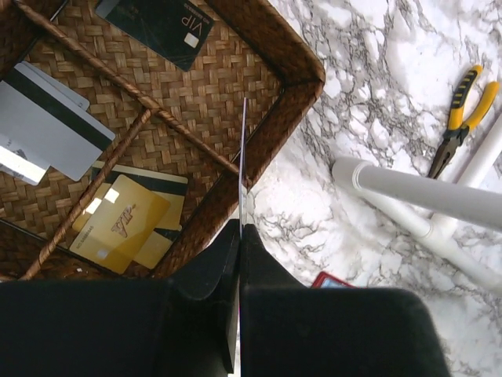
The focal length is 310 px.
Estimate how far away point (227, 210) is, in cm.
24.8
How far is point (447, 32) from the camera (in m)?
0.378
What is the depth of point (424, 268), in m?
0.469
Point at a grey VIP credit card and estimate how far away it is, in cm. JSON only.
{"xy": [173, 27], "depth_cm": 26.7}
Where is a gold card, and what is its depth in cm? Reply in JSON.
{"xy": [128, 214], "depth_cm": 28.8}
